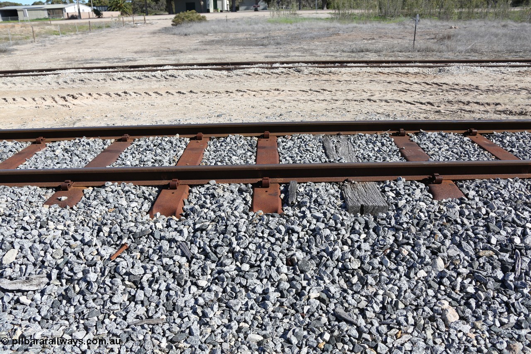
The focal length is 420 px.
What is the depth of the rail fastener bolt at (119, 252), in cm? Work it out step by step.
Opposite edges: (109, 259), (128, 244)
Physical span ≈ 21.0 cm
Span in the image = √((128 - 109)² + (259 - 244)²) = 24 px
Distance = focal length × physical span / span in the image = 420 × 21.0 / 24 = 367.5 cm
